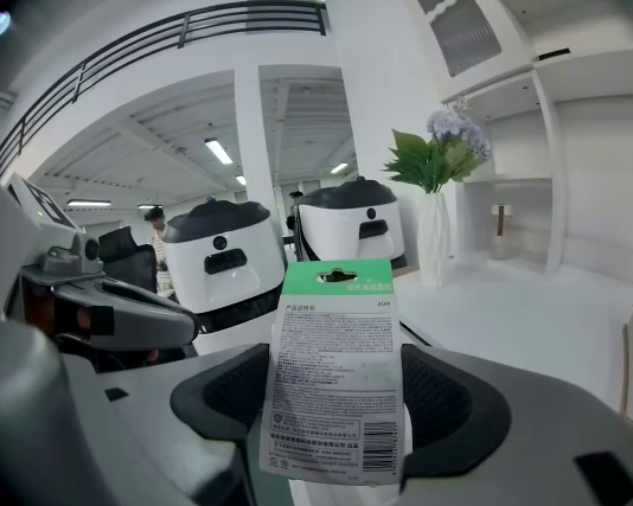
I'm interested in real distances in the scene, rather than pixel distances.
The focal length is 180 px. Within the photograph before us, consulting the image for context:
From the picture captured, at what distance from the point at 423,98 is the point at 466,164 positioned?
734mm

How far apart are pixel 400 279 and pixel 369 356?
40.9 cm

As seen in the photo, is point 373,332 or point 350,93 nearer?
point 373,332

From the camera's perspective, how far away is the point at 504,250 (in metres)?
0.35

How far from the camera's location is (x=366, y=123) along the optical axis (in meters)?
1.15

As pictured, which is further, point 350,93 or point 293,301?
point 350,93

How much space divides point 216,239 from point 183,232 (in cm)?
13.3

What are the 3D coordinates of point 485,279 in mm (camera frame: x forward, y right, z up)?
(315, 398, -61)

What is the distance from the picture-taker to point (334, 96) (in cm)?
201.2

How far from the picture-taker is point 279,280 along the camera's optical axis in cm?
80.3

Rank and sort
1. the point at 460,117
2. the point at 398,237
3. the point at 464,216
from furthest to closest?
the point at 398,237, the point at 464,216, the point at 460,117

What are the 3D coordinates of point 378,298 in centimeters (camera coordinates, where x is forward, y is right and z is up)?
(8.8, 3.2, -2.4)

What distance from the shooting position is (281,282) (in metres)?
0.82

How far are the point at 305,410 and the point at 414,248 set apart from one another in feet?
3.58

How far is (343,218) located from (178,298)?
0.78m

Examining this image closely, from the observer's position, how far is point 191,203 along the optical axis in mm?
4106

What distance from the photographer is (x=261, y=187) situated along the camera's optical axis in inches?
52.07

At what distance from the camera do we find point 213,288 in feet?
2.20

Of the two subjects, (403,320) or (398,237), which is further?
(398,237)

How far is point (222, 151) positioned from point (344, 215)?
2.73 m

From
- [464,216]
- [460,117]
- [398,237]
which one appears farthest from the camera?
[398,237]

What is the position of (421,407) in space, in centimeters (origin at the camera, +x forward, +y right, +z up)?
(5.4, 4.3, -6.6)

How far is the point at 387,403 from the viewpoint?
62 mm
